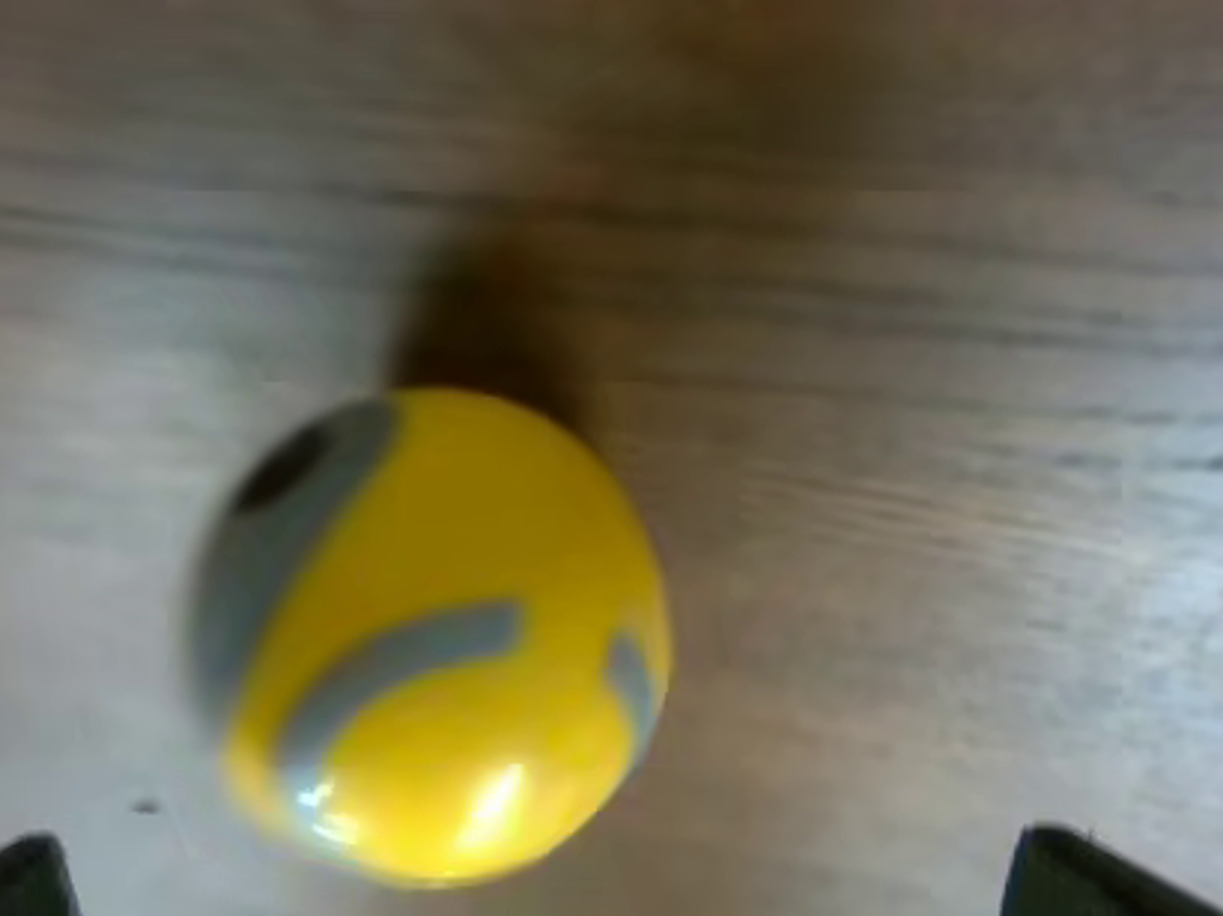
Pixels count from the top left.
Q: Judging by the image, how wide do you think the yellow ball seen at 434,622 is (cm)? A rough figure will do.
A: 5 cm
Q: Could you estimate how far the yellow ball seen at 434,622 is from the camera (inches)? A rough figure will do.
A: Estimated at 4 in.
